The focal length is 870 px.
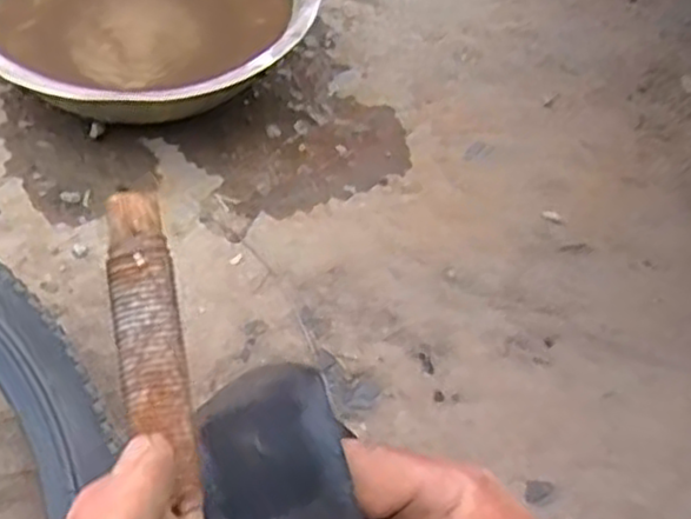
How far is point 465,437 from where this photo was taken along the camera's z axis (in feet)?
2.48

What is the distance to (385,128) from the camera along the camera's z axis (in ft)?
3.09

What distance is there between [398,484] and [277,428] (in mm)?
41

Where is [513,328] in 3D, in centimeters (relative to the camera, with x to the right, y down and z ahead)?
(15.5, 6.4, 82.6)

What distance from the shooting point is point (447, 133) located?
0.95 metres

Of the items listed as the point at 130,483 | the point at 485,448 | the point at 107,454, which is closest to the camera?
the point at 130,483

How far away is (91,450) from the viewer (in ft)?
2.15

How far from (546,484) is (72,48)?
2.113 ft

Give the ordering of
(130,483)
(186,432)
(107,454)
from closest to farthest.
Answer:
(130,483)
(186,432)
(107,454)

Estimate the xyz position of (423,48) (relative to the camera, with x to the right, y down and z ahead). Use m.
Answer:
(0.089, -0.244, 1.021)

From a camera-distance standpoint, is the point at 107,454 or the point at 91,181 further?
the point at 91,181

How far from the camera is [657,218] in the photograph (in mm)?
914

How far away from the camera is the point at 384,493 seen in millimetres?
264

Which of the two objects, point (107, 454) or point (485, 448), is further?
point (485, 448)

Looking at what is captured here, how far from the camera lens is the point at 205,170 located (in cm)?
88.5

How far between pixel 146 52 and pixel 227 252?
0.26 metres

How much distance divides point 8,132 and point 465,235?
48.5 cm

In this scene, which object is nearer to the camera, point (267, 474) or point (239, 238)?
point (267, 474)

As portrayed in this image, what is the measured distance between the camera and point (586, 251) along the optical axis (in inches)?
34.82

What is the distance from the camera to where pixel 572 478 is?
2.497 feet

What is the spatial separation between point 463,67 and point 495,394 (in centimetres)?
41.0

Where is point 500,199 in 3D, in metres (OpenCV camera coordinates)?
(0.158, -0.062, 0.911)

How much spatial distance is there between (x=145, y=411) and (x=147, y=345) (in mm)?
18
